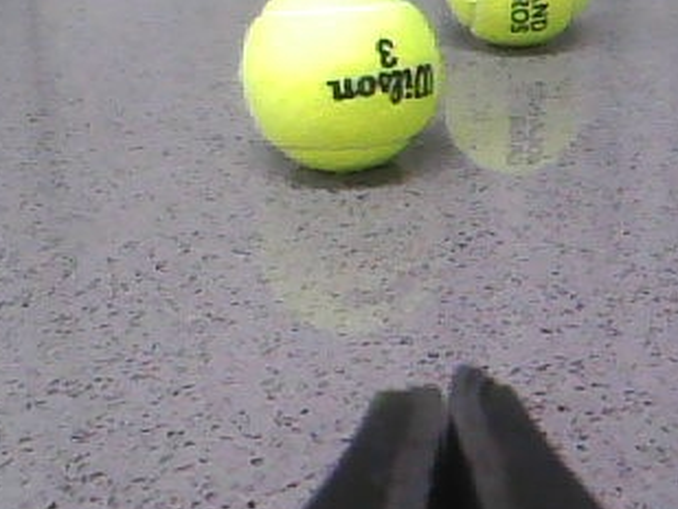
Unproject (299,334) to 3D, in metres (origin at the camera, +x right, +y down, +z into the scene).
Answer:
(-0.010, 0.021, 0.289)

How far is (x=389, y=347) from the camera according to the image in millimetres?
280

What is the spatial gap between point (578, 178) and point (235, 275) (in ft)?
0.415

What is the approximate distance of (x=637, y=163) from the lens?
0.375 m

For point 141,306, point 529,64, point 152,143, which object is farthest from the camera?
point 529,64

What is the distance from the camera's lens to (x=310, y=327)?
0.955 ft

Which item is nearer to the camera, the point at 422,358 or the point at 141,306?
the point at 422,358

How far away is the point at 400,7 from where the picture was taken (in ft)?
1.173

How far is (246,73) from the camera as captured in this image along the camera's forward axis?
0.364m

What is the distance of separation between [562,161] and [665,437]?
0.525 ft

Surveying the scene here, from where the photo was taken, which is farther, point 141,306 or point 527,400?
point 141,306

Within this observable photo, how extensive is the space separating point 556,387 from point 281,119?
142 millimetres

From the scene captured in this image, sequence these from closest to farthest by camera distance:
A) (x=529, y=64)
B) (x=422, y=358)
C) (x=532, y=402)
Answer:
1. (x=532, y=402)
2. (x=422, y=358)
3. (x=529, y=64)

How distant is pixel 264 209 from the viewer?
0.359 m

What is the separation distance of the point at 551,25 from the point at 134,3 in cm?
24.4

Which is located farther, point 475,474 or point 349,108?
point 349,108

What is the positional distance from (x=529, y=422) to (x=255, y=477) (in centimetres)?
14.1

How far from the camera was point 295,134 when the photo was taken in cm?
35.7

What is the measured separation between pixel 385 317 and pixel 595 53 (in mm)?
249

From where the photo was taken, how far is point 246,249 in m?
0.335

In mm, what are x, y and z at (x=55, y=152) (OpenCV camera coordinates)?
(-105, -38, 414)

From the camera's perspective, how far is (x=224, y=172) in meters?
0.389

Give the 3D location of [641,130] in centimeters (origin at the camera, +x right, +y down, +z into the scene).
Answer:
(11.7, -4.8, 40.5)
